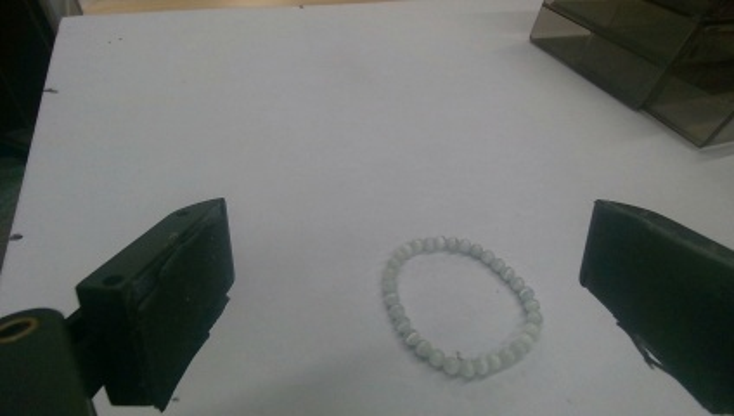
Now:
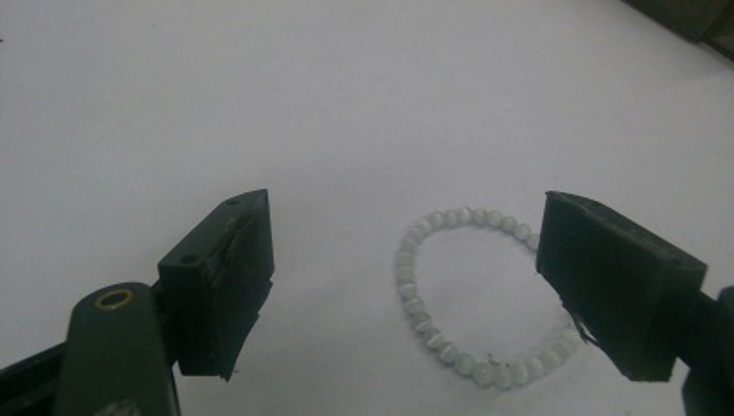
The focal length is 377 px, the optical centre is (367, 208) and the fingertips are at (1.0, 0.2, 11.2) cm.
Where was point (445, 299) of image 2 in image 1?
[423, 307]
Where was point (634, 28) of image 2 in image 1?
[588, 96]
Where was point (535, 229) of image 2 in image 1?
[498, 255]
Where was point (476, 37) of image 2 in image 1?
[456, 97]
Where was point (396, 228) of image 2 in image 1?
[383, 251]
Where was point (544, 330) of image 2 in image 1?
[503, 335]
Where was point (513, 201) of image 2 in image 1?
[481, 233]
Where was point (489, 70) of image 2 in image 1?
[465, 125]
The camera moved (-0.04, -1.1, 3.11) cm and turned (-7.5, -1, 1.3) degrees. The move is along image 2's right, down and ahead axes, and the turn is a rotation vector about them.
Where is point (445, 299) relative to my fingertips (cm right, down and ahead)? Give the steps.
Match in image 1: (423, 307)
Lens distortion: small
With the camera's turn undone = (423, 307) rotated by (7.5, 1, -1.3) degrees = (430, 255)
Parallax in y = 255 − 299 = -44 px
Pixels from centre = 255 − 208 = 47 px
Depth = (focal length × move down − pixels from centre × move ahead) / parallax = (377 × (-1.1) − 47 × 3.11) / (-44) = (-414.7 − 146.17) / (-44) = -560.87 / (-44) = 12.7 cm
Right of the camera = (x − centre x) × depth / focal length = (445 − 367) × 12.7 / 377 = 2.6 cm
Down from the camera = (y − centre y) × depth / focal length = (299 − 208) × 12.7 / 377 = 3.1 cm
Offset = (right, down, depth) − fingertips = (2.6, 3.1, 12.7) − (1.0, 0.2, 11.2) = (1.6, 2.9, 1.5) cm
Between the fingers? no
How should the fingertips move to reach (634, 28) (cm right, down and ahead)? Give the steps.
Match in image 1: (588, 96)
Lens distortion: small
With the camera's turn undone = (588, 96) rotated by (7.5, 1, -1.3) degrees = (605, 33)
Parallax in x = 605 − 634 = -29 px
Pixels from centre = 605 − 367 = 238 px
Depth = (focal length × move right − pixels from centre × move ahead) / parallax = (377 × (-0.04) − 238 × 3.11) / (-29) = (-15.08 − 740.18) / (-29) = -755.26 / (-29) = 26.0 cm
Right of the camera ≈ 18.6 cm
Down from the camera ≈ -12.5 cm
Offset = (right, down, depth) − fingertips = (18.6, -12.5, 26.0) − (1.0, 0.2, 11.2) = (17.6, -12.7, 14.8) cm
Between the fingers? no
